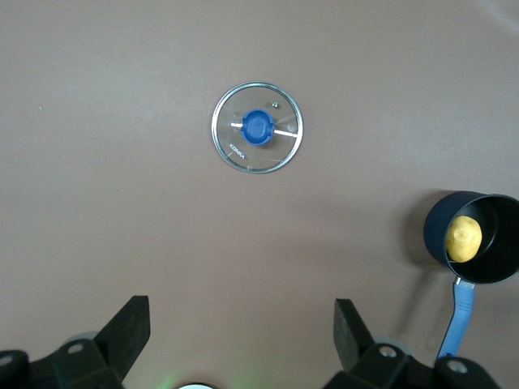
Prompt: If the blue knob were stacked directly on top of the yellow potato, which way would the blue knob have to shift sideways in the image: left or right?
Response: right

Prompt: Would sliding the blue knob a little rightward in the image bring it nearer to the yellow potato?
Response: yes

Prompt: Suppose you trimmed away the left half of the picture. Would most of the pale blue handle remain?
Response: yes

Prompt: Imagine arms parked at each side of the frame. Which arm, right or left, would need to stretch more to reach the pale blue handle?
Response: left

